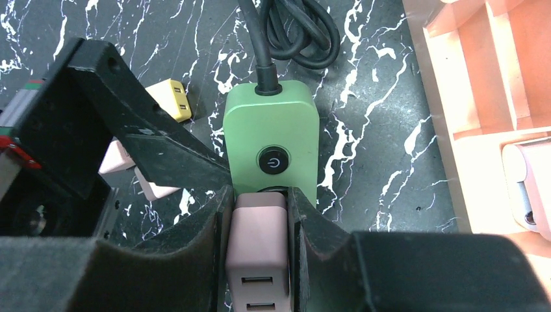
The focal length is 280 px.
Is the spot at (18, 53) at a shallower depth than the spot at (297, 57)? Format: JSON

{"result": false}

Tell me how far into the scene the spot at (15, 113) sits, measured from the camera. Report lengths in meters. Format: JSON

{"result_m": 0.103}

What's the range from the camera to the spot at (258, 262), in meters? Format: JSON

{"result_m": 0.107}

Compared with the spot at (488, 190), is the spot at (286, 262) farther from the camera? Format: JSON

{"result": false}

